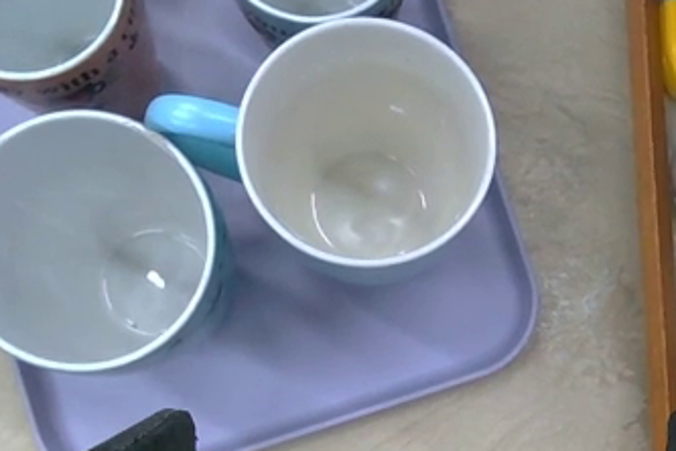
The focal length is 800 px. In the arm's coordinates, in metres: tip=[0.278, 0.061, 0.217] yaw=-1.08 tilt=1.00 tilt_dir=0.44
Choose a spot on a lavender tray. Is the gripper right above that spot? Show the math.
Lavender tray: at (311, 352)
Where the gripper would land: (394, 421)
Gap right in the picture ≈ -0.036 m
Gap up in the picture ≈ 0.031 m
Picture right, in the arm's axes = (cos(yaw), sin(yaw)) = (cos(-1.08), sin(-1.08)) = (0.471, -0.882)
Picture up, in the arm's axes = (-sin(yaw), cos(yaw)) = (0.882, 0.471)
Move = gap right × picture right + gap up × picture up = -0.036 × (0.471, -0.882) + 0.031 × (0.882, 0.471) = (0.010, 0.046) m
Target = tip + move = (0.278, 0.061) + (0.010, 0.046) = (0.288, 0.107) m
Distance to move = √(0.010² + 0.046²) = 0.047 m
Lined up (within 0.02 m)? 0.047 ≥ 0.02, so no
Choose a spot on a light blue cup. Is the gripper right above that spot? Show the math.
Light blue cup: at (356, 143)
Where the gripper would land: (394, 421)
Gap right in the picture ≈ -0.017 m
Gap up in the picture ≈ 0.115 m
Picture right, in the arm's axes = (cos(yaw), sin(yaw)) = (cos(-1.08), sin(-1.08)) = (0.471, -0.882)
Picture up, in the arm's axes = (-sin(yaw), cos(yaw)) = (0.882, 0.471)
Move = gap right × picture right + gap up × picture up = -0.017 × (0.471, -0.882) + 0.115 × (0.882, 0.471) = (0.093, 0.069) m
Target = tip + move = (0.278, 0.061) + (0.093, 0.069) = (0.371, 0.130) m
Distance to move = √(0.093² + 0.069²) = 0.116 m
Lined up (within 0.02 m)? 0.116 ≥ 0.02, so no
